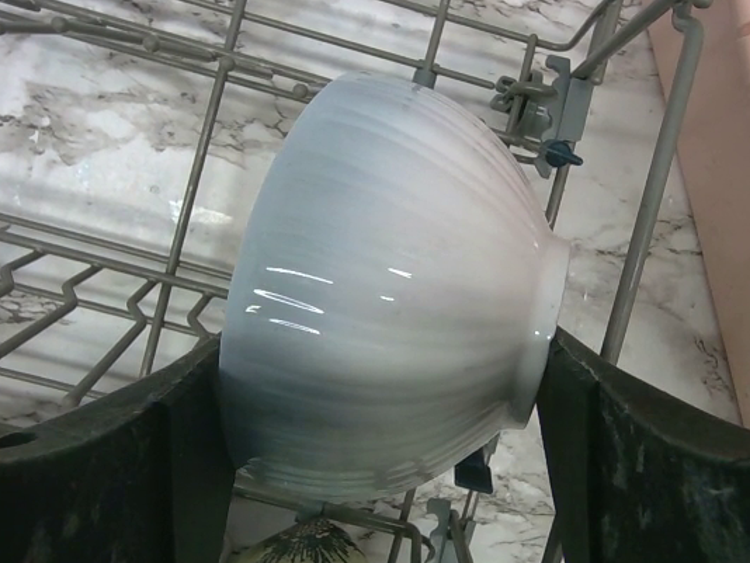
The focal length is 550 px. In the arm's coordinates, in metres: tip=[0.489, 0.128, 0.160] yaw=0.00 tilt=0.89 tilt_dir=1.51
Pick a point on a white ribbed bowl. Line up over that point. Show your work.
White ribbed bowl: at (399, 278)
Spot straight below the gripper: (399, 337)
Offset right in the image ≈ -0.001 m
Offset up in the image ≈ 0.016 m
Image right, in the arm's axes = (cos(yaw), sin(yaw)) = (cos(0.00), sin(0.00)) = (1.000, 0.000)
Image up, in the arm's axes = (-sin(yaw), cos(yaw)) = (0.000, 1.000)
Move = offset right * image right + offset up * image up = -0.001 * (1.000, 0.000) + 0.016 * (0.000, 1.000) = (-0.001, 0.016) m
Goal = tip + move = (0.489, 0.128) + (-0.001, 0.016) = (0.488, 0.144) m
Distance to move = sqrt((-0.001)^2 + 0.016^2) = 0.016 m
Lined up before moving (within 0.02 m)? 0.016 < 0.02, so yes
